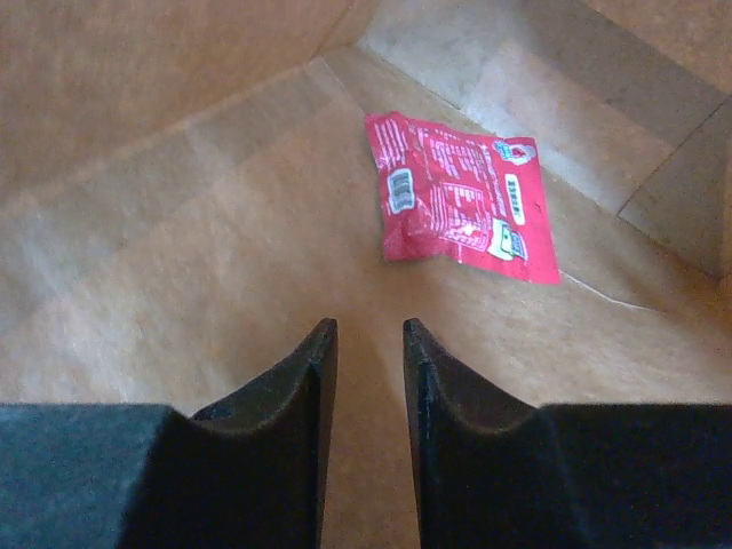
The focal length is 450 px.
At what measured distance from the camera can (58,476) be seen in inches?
1.23

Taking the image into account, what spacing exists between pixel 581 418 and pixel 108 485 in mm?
35

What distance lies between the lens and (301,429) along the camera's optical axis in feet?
0.252

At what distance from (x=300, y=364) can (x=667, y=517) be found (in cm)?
8.2

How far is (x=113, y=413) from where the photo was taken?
34 millimetres

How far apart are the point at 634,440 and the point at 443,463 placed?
0.133 ft

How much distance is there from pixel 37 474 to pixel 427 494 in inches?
2.90

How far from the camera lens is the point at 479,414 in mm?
72

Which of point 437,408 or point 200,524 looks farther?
point 437,408

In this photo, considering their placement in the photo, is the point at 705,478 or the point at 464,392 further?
the point at 464,392

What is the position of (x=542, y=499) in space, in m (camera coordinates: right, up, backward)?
(0.014, -0.019, -0.038)

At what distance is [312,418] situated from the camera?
89 millimetres

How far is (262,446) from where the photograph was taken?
5.2 cm

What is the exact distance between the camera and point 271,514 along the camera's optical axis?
2.51 inches

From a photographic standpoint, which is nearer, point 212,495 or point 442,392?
point 212,495

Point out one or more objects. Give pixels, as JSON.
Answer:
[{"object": "small red packet", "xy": [463, 199]}]

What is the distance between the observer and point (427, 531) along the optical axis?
0.301 ft

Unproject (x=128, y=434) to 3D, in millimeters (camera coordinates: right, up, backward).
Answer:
(-18, -11, -33)
